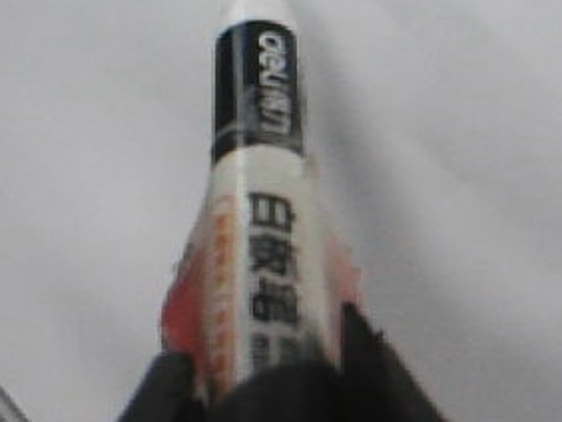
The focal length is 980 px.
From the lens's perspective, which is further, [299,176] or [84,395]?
[84,395]

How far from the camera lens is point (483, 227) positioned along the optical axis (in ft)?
0.690

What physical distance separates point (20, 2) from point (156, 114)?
63mm

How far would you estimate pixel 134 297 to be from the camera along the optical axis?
314 mm

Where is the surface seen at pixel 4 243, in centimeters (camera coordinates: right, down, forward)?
(-10.3, 1.2, 36.4)

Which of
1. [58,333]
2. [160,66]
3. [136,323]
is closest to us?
[160,66]

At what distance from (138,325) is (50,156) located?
6.2 cm

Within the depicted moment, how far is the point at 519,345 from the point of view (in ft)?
0.699

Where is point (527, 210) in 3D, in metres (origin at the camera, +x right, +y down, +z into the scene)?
(0.050, 0.000, 0.202)

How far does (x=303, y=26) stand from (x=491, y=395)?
0.306ft

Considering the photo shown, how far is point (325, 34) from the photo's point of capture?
222 mm

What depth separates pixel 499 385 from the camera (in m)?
0.220

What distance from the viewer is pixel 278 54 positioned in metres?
0.154

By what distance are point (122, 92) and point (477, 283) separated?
0.119 metres

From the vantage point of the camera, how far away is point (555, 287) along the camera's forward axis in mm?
203

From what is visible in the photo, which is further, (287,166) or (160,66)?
(160,66)

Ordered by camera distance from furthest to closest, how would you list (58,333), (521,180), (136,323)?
(58,333) → (136,323) → (521,180)

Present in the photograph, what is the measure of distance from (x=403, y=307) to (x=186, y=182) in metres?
0.075

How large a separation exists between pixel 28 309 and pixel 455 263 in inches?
8.01

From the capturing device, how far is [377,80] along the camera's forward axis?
0.710 feet

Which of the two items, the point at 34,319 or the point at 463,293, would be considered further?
the point at 34,319

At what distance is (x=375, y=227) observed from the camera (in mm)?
231

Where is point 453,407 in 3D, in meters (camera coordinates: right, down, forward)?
(0.040, 0.045, 0.232)
